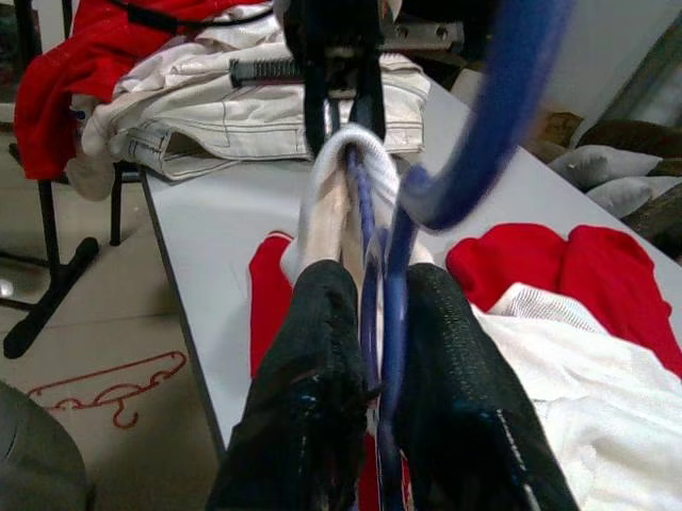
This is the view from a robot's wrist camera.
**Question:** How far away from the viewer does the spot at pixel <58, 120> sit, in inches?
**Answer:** 20.0 inches

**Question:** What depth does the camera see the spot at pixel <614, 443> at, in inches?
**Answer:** 9.9 inches

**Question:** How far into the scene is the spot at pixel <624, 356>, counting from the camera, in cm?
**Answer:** 33.0 centimeters

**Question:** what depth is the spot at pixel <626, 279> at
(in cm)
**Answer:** 47.5 centimeters

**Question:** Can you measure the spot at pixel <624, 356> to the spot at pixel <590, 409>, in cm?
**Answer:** 9.2 centimeters

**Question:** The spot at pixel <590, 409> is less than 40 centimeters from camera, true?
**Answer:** yes

